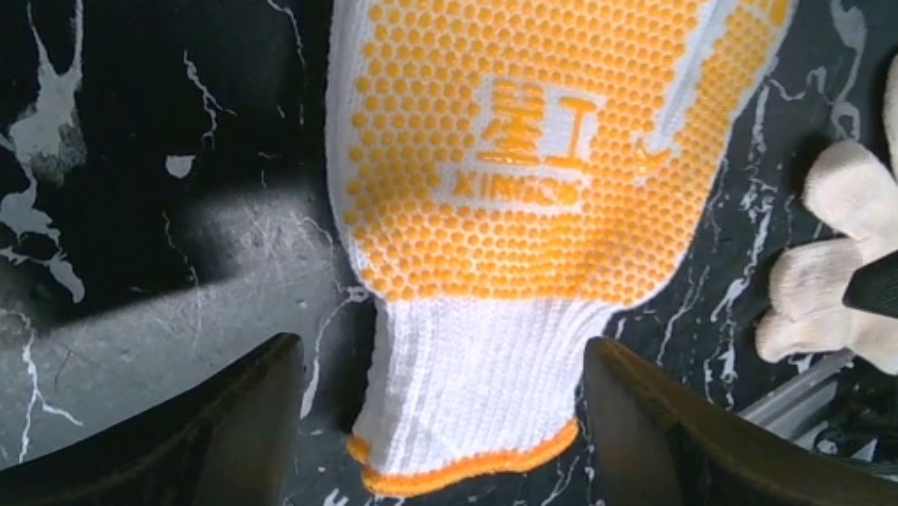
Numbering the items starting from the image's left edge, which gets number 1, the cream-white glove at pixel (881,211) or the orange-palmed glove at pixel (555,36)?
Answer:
The orange-palmed glove
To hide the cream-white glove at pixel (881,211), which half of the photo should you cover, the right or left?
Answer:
Right
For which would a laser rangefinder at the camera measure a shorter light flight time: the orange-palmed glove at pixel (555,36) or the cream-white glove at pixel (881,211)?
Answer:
The orange-palmed glove
